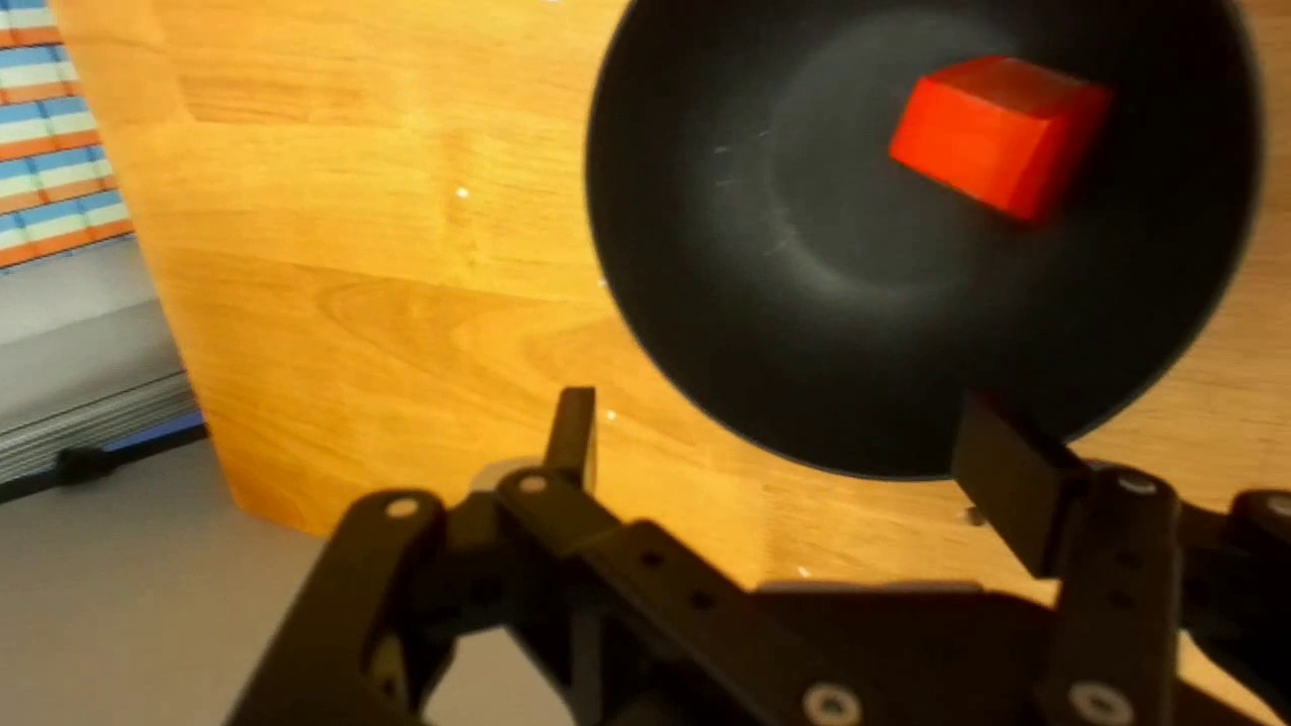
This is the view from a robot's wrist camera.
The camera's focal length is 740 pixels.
Which of the black bowl and the small orange-red block is the camera farther from?
[A] the small orange-red block
[B] the black bowl
B
Quick one: is the small orange-red block under 5 inches wide?
[A] No
[B] Yes
B
I want to know how far the small orange-red block seen at column 1002, row 119 is from the black bowl seen at column 831, row 293.
[A] 2.1 inches
[B] 6.0 inches
[C] 1.2 inches
[D] 3.5 inches
D
